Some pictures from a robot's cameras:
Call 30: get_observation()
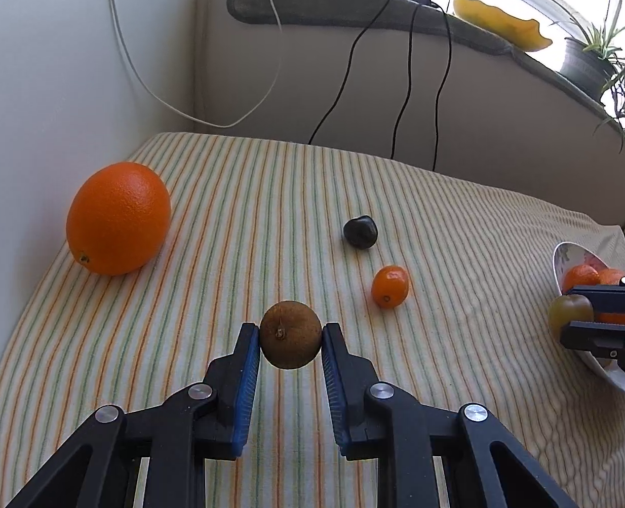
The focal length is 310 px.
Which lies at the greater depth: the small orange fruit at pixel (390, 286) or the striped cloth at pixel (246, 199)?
the striped cloth
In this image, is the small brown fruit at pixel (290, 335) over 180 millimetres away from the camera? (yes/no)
no
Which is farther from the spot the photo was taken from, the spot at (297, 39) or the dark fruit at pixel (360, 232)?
the spot at (297, 39)
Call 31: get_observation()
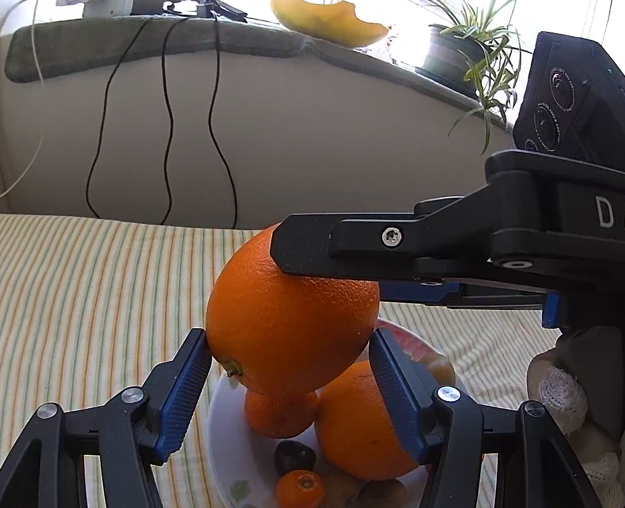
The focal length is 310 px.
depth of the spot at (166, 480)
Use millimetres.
125 millimetres
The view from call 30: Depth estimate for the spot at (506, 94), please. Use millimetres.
395 millimetres
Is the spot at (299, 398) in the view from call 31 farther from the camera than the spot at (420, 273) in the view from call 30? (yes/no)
no
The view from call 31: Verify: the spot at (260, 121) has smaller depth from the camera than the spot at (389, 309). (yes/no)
no
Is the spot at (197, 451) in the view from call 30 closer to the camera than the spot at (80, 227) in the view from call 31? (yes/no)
yes
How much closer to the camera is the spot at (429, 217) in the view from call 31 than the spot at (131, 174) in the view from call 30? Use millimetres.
87 millimetres
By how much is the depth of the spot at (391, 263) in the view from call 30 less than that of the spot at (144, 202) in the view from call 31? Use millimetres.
175 millimetres
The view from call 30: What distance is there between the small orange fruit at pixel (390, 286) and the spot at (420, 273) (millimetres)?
46 millimetres
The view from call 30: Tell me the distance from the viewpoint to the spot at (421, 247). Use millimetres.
237 millimetres
